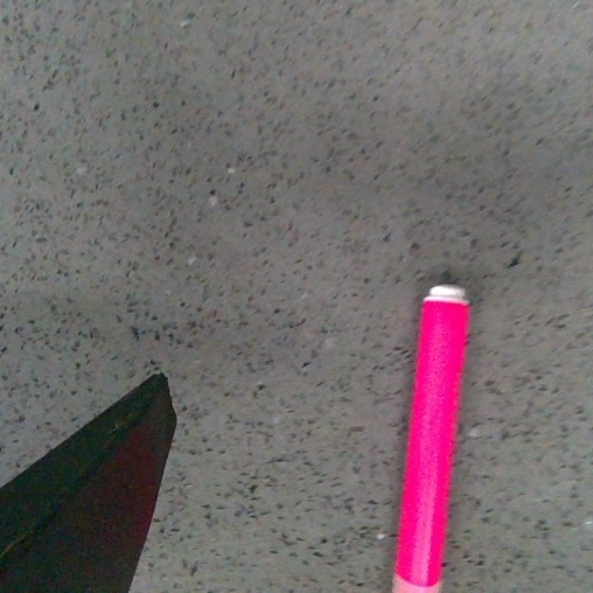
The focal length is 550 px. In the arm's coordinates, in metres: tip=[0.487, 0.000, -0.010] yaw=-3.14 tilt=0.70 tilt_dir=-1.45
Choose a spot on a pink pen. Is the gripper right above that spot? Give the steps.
Pink pen: at (443, 319)
Going straight down, the gripper lands at: (387, 380)
Error right in the picture ≈ 0.018 m
Error up in the picture ≈ 0.020 m
Picture right, in the arm's axes = (cos(yaw), sin(yaw)) = (cos(-3.14), sin(-3.14)) = (-1.000, -0.002)
Picture up, in the arm's axes = (-sin(yaw), cos(yaw)) = (0.002, -1.000)
Move = error right * picture right + error up * picture up = 0.018 * (-1.000, -0.002) + 0.020 * (0.002, -1.000) = (-0.018, -0.020) m
New position = tip + move = (0.487, 0.000) + (-0.018, -0.020) = (0.469, -0.020) m
Length of the move = sqrt((-0.018)^2 + (-0.020)^2) = 0.027 m
Lined up (within 0.02 m)? 0.027 >= 0.02, so no
